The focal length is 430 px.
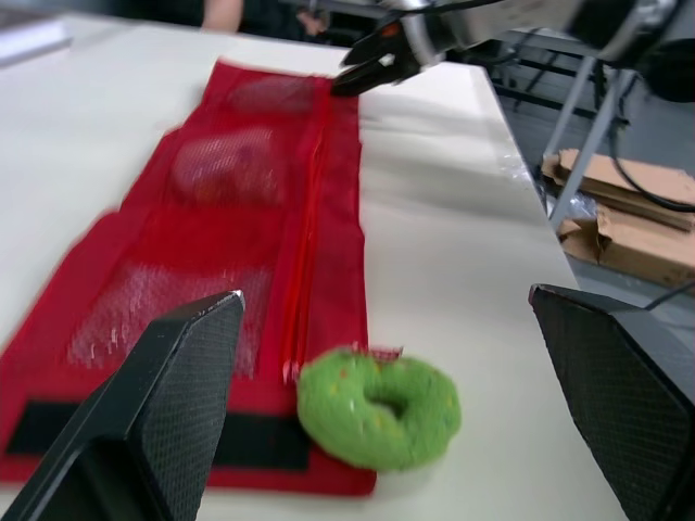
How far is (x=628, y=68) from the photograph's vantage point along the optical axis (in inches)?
13.86

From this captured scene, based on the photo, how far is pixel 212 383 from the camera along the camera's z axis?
0.079m

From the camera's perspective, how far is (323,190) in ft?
1.095

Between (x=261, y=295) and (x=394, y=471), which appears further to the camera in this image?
(x=261, y=295)

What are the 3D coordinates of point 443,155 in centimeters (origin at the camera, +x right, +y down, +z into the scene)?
(9.2, -10.6, 41.8)

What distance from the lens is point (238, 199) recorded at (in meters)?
0.300

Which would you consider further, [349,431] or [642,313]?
[349,431]

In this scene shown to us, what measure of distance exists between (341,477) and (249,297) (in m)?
0.106

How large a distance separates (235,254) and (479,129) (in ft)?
1.106

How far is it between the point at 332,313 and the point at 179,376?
180 millimetres

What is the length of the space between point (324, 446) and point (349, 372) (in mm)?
32

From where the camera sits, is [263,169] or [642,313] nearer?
[642,313]

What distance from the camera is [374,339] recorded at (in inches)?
9.46

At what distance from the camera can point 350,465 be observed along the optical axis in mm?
176

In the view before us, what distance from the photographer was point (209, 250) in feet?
0.862

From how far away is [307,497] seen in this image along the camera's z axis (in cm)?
17.2

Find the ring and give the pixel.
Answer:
[378, 407]

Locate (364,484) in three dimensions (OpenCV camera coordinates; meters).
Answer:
(0.006, 0.091, 0.174)
